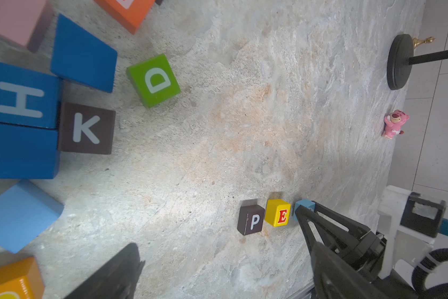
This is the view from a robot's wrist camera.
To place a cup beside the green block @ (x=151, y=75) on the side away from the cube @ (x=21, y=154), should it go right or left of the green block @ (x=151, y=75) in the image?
Right.
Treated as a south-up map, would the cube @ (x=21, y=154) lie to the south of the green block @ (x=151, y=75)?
No.
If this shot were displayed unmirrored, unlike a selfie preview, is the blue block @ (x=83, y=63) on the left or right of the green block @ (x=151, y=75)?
Left.
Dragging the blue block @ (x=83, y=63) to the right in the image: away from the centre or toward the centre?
Toward the centre.
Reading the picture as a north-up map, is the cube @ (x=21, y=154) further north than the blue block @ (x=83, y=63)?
No.
